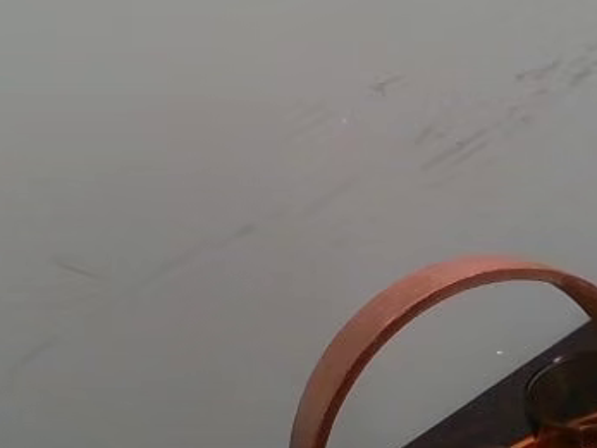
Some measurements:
The distance between the lens and point x=233, y=18 is 37 cm.
The distance between the lens and point x=353, y=76 is 40 cm.
The distance between the lens and point x=446, y=202 is 43 cm.
The distance between the lens and point x=355, y=421 is 40 cm.
The distance between the lens and point x=276, y=404 is 40 cm.
The distance between the lens and point x=331, y=69 is 40 cm.
As the crow flies, point x=446, y=202 to point x=114, y=335 is 22 cm.
Point x=114, y=335 sits 37 cm from the camera.
